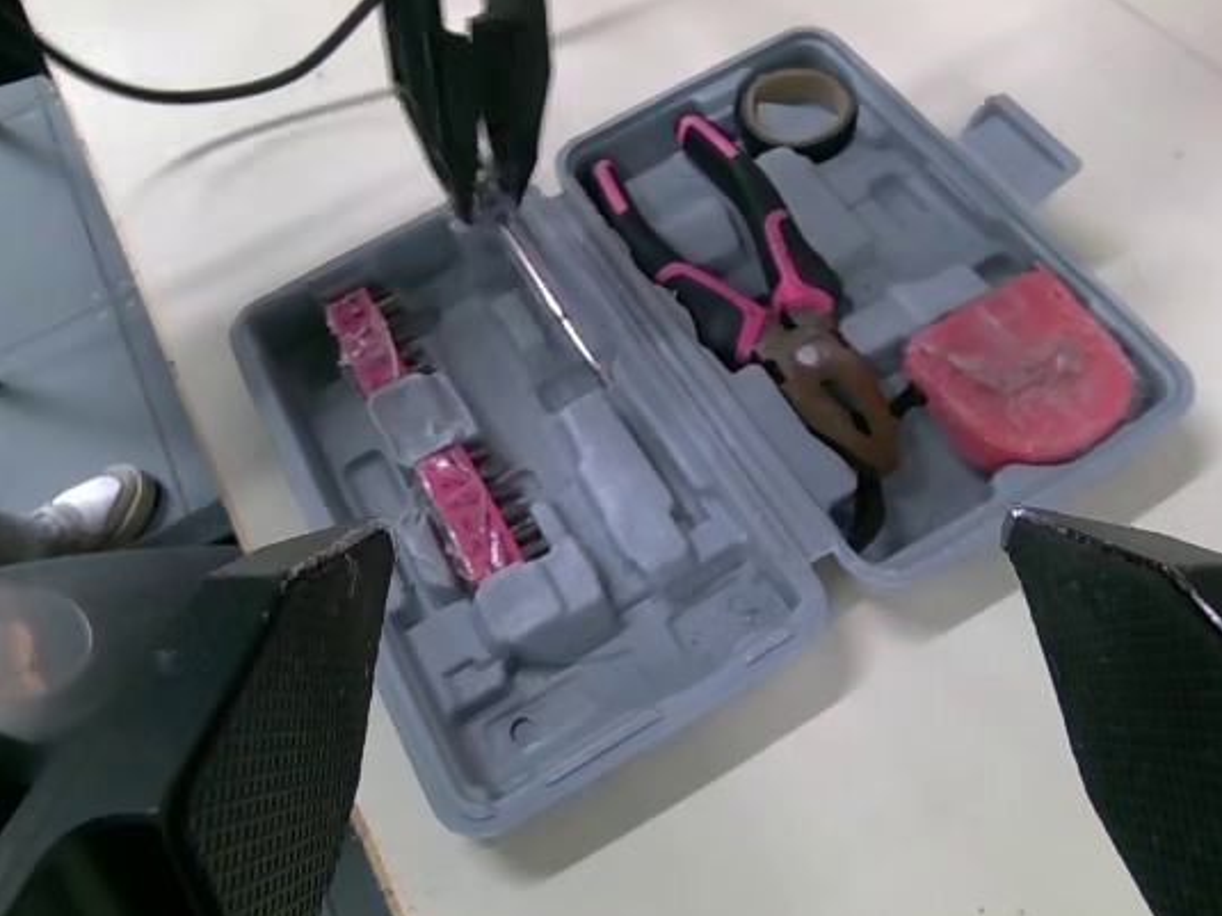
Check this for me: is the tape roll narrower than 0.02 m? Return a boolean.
False
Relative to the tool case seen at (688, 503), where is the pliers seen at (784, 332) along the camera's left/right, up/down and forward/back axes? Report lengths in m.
0.033 m right, 0.055 m up and 0.023 m forward.
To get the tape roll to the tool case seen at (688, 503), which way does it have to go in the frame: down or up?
Down.
